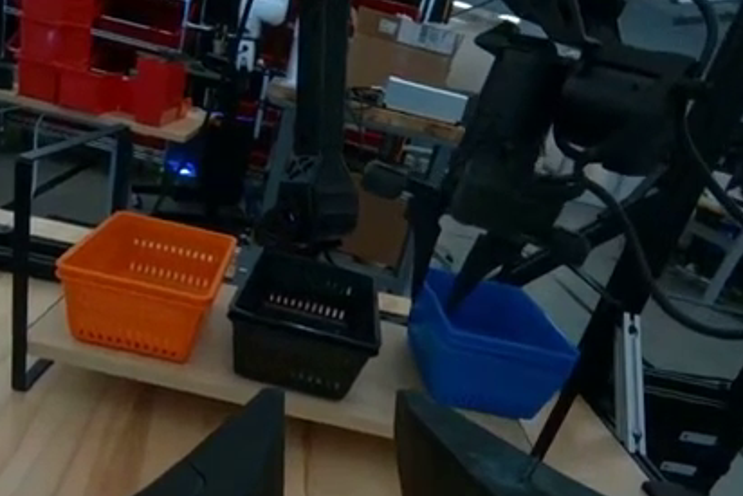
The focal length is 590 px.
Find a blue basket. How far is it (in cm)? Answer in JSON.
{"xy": [495, 356], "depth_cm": 43.4}
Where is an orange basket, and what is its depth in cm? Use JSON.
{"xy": [137, 289], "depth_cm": 41.2}
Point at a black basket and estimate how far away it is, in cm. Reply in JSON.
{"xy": [302, 365], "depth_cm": 44.0}
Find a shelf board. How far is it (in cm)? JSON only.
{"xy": [361, 413], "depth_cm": 45.3}
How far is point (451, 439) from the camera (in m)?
0.08
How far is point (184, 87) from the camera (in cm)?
221.2
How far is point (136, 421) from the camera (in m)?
0.45
